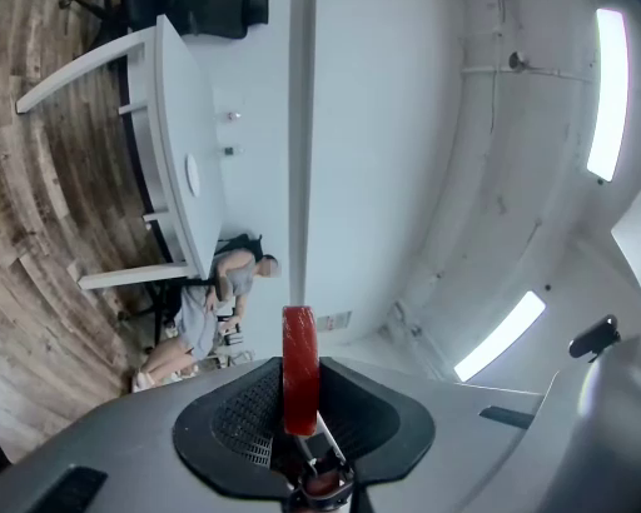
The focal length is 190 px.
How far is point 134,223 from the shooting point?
1064 mm

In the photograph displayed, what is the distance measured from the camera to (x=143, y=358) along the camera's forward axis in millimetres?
924

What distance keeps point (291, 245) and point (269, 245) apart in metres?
0.236

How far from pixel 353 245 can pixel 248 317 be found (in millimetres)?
1718

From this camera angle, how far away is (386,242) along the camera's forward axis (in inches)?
89.76

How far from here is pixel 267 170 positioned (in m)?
1.514

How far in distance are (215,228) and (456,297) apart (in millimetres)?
2804

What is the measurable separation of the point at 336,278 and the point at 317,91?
6.272ft

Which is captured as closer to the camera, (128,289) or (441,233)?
(128,289)

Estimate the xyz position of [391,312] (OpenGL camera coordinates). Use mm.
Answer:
(1316, -1009, -3330)

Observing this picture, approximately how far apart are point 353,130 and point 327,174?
434 mm

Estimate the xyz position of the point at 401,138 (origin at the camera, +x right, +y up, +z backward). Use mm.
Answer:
(779, 1112, -1593)

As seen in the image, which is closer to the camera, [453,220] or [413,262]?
[453,220]

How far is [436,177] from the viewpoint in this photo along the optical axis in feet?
6.420

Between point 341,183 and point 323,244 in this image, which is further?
point 323,244

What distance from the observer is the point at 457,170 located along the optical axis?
6.023ft

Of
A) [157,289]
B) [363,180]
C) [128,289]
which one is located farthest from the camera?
[363,180]

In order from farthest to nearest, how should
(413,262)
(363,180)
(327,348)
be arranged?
(327,348) > (413,262) > (363,180)

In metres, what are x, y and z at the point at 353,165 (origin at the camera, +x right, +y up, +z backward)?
(0.307, 0.810, -1.613)

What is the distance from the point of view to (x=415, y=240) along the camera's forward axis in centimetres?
244.4

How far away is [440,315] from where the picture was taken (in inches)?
97.80

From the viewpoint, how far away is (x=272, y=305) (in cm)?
247.2

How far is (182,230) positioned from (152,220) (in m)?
1.190
